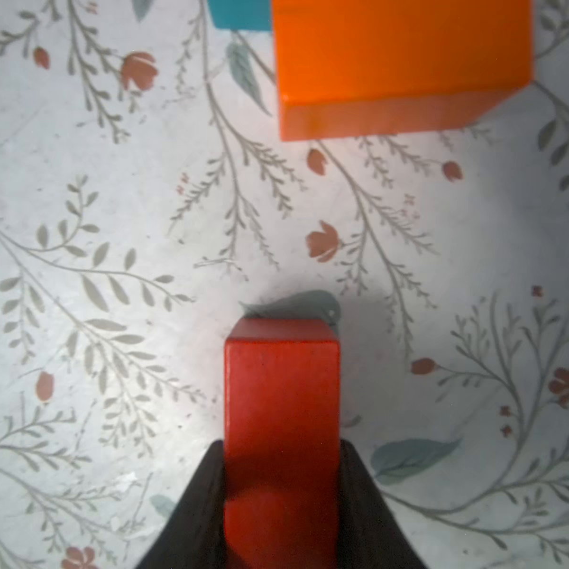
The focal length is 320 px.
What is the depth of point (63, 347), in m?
0.11
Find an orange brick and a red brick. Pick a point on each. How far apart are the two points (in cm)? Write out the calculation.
Orange brick: at (399, 64), depth: about 7.5 cm
Red brick: at (282, 375), depth: about 7.8 cm
Offset across the image: about 7.4 cm
Depth offset = 7.8 - 7.5 = 0.3 cm
Straight-line distance = sqrt(offset across the image^2 + depth offset^2) = sqrt(7.4^2 + 0.3^2) = 7.4 cm
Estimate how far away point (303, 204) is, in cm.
10.5
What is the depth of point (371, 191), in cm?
10.5
